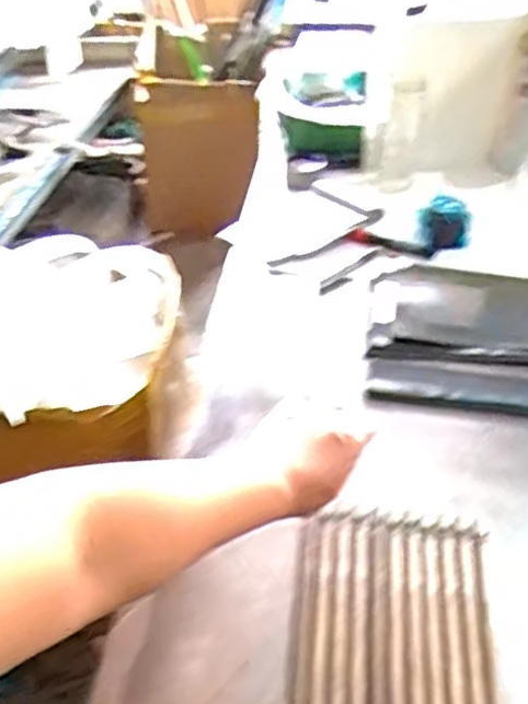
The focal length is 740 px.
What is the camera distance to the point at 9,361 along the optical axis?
1157 millimetres

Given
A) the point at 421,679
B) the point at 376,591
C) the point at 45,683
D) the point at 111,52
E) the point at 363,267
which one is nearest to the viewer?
the point at 421,679

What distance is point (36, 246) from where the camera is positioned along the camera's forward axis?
134.9 centimetres

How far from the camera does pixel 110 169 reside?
234.0 cm

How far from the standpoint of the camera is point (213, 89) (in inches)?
91.00

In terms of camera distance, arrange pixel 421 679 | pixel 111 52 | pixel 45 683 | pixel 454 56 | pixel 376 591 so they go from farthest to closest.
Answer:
pixel 111 52 > pixel 45 683 > pixel 454 56 > pixel 376 591 > pixel 421 679

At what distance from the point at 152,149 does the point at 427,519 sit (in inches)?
78.02

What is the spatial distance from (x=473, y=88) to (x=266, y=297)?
1.682ft

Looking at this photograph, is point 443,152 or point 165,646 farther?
point 443,152

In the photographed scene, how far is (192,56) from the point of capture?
7.963 feet

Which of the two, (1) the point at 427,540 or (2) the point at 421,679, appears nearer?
(2) the point at 421,679

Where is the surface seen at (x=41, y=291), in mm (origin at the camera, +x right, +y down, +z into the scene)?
(-396, -106, 1293)

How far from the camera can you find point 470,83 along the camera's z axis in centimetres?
117.4

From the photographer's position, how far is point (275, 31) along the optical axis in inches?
86.88

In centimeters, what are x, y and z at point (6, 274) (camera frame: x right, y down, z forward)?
(-45.8, -13.8, 129.2)

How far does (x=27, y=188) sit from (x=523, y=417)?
1.358 meters

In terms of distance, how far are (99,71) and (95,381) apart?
1.309m

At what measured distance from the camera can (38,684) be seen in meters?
1.243

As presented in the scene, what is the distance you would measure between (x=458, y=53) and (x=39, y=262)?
2.520ft

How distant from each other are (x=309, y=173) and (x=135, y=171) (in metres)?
1.355

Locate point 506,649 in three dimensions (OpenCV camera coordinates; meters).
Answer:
(0.184, 0.226, 0.556)

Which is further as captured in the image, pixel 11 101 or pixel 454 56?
pixel 11 101

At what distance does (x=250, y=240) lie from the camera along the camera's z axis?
1.046m
